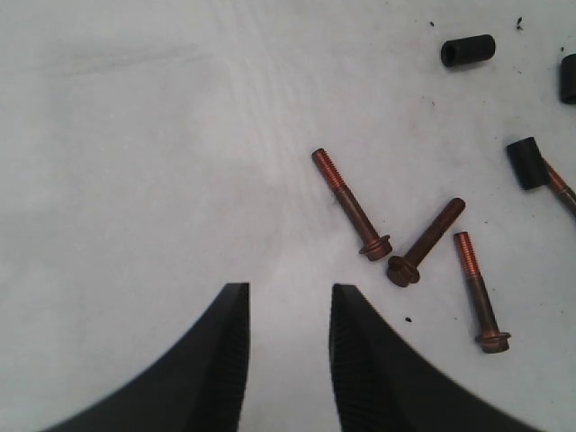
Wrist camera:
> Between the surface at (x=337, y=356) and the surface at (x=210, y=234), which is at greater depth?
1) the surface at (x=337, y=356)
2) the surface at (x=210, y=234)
2
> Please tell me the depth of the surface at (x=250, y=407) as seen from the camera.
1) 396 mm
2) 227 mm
2
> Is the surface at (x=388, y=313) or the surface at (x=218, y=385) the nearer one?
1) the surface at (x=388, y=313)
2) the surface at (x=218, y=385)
2
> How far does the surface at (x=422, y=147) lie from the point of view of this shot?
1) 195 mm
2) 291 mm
2
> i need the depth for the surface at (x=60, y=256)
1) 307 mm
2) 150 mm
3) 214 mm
3
